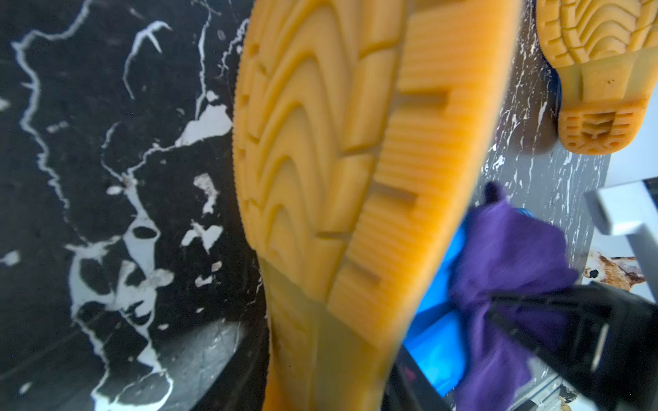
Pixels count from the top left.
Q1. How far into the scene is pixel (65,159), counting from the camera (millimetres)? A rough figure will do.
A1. 73 millimetres.

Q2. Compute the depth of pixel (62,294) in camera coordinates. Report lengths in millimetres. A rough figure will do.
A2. I'd estimate 77 millimetres.

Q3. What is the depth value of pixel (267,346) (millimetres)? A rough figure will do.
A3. 89 millimetres, roughly.

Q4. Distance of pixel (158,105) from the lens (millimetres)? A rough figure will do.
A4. It's 84 millimetres away.

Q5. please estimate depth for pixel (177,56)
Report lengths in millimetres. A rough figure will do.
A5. Pixel (177,56) sits about 84 millimetres away.

